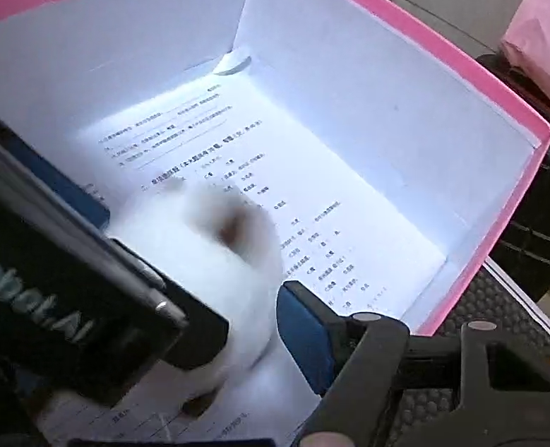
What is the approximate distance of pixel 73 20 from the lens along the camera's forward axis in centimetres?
22.4

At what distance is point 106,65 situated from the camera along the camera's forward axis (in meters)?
0.266

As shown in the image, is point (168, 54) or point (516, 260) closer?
point (168, 54)

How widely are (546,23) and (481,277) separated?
59.2cm

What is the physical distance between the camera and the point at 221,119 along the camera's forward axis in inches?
12.94

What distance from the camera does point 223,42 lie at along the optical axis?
0.337 m

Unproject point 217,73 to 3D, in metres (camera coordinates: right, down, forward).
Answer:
(-0.038, -0.103, 0.350)

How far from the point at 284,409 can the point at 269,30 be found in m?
0.226

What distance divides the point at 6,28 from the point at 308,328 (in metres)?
0.181

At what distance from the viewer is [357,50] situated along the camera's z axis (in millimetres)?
286

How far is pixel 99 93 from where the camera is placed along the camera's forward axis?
10.94 inches

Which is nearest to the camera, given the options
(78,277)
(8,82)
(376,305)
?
(78,277)

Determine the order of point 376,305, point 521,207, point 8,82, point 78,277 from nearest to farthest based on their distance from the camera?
1. point 78,277
2. point 8,82
3. point 376,305
4. point 521,207

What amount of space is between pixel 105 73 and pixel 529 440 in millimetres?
269

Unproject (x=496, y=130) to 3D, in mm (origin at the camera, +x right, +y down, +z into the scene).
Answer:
(116, -44, 251)

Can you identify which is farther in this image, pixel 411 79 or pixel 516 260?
pixel 516 260

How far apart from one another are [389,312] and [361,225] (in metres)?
0.057

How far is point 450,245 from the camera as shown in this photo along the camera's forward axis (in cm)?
30.3

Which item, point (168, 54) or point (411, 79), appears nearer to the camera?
point (411, 79)

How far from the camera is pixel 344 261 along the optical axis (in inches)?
11.36

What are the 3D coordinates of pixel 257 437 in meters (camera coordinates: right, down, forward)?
(-0.005, 0.093, 0.216)

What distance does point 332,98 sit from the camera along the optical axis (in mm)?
316

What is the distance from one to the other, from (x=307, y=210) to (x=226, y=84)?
0.363 ft
